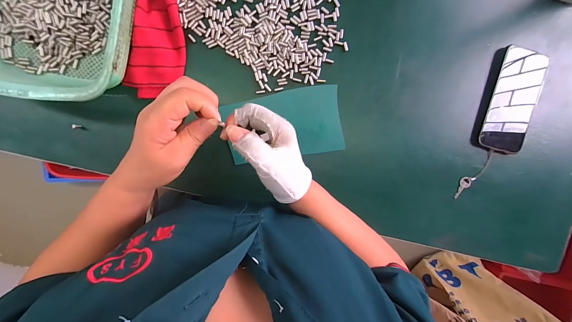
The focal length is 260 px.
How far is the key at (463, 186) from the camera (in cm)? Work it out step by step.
Edges: (453, 197), (474, 177)
Real span ≈ 4.8 cm
Span in pixels = √((474 − 453)² + (197 − 177)²) = 29 px
Distance from the camera = focal length × real span / span in pixels = 260 × 4.8 / 29 = 43.0 cm
